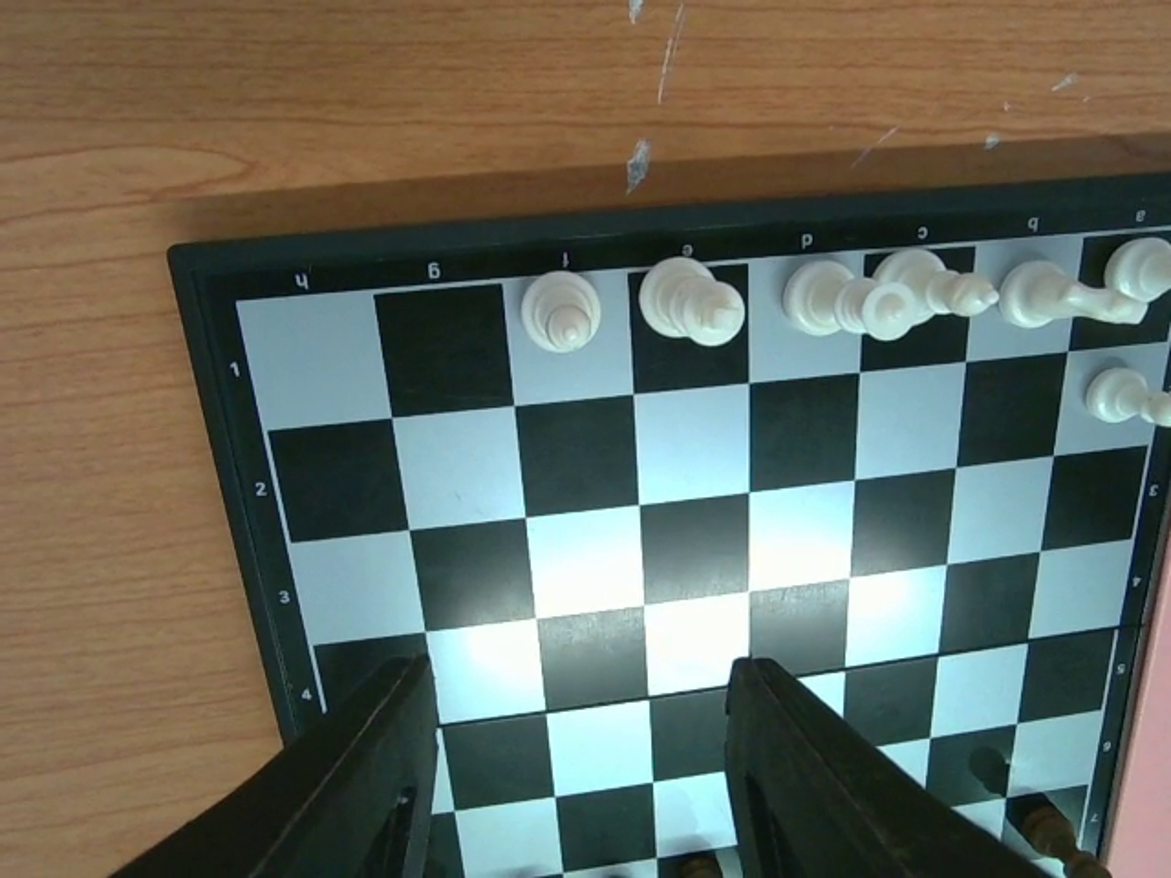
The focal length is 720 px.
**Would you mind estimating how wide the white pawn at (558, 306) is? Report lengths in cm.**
Approximately 2.0cm.

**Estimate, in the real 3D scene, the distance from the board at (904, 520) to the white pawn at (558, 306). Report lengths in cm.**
That's roughly 12.1cm.

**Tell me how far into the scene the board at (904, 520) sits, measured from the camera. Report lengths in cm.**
About 21.1cm.

